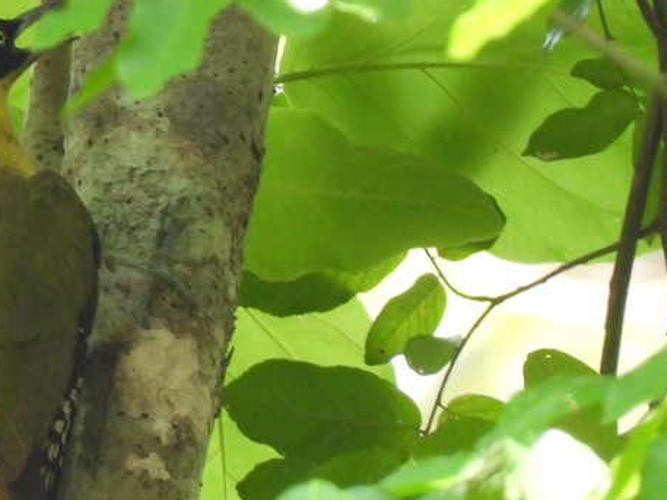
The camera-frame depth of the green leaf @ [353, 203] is 1.33 m.
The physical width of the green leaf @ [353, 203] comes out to 0.06 m.
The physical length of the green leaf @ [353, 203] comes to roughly 0.11 m.
